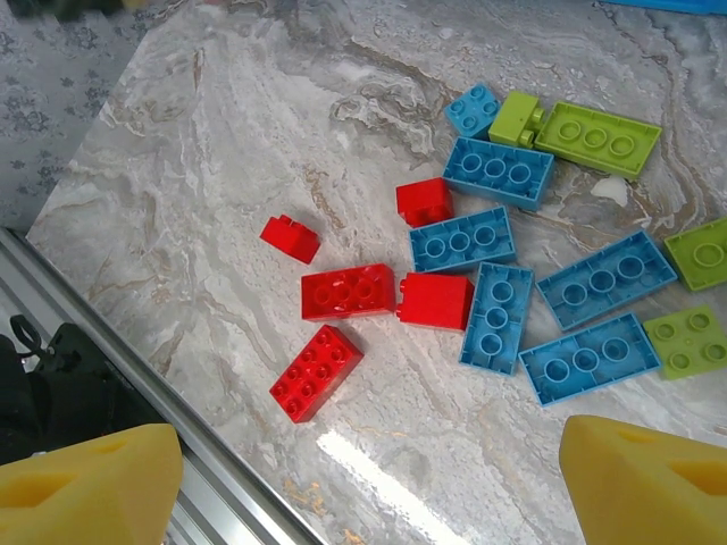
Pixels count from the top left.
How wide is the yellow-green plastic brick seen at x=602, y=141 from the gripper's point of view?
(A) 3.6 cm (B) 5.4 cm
A
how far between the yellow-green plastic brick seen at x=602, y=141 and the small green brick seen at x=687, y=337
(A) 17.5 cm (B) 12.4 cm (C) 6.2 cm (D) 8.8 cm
B
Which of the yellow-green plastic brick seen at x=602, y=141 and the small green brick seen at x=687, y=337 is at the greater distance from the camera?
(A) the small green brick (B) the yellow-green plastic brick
B
